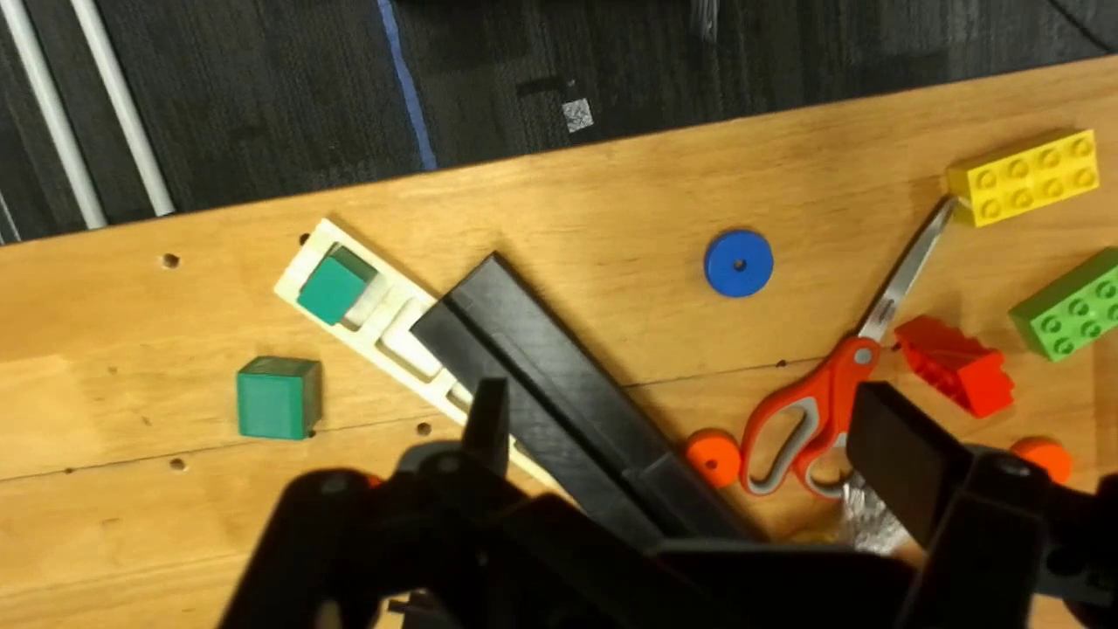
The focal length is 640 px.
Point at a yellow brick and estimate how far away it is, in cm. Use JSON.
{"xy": [1022, 179], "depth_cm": 33.6}
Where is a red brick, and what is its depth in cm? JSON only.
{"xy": [955, 362], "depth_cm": 32.9}
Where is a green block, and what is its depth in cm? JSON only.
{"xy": [334, 287], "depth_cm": 34.0}
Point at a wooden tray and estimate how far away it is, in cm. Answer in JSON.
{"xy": [384, 305], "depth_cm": 36.9}
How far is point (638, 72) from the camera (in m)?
1.21
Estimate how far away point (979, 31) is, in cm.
116.9
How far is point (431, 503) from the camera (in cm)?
10.8
